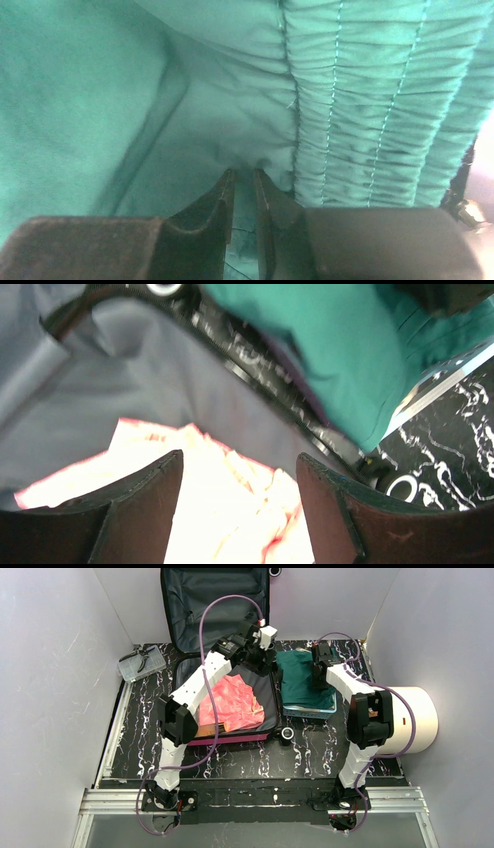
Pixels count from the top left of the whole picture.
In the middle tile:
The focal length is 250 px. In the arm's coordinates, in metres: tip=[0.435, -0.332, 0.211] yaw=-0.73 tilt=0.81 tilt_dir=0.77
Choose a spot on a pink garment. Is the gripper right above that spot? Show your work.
Pink garment: at (221, 517)
Spot straight below the gripper: (231, 432)
Gap right in the image ≈ -0.011 m
Gap up in the image ≈ -0.112 m
Image right, in the arm's axes = (cos(yaw), sin(yaw)) = (cos(-0.73), sin(-0.73)) = (0.745, -0.667)
Image up, in the arm's axes = (-sin(yaw), cos(yaw)) = (0.667, 0.745)
Move = gap right × image right + gap up × image up = -0.011 × (0.745, -0.667) + (-0.112) × (0.667, 0.745) = (-0.083, -0.076) m
New position = tip + move = (0.435, -0.332) + (-0.083, -0.076) = (0.352, -0.408) m
Length of the move = √((-0.083)² + (-0.076)²) = 0.113 m
Lined up (within 0.02 m)? 0.113 ≥ 0.02, so no
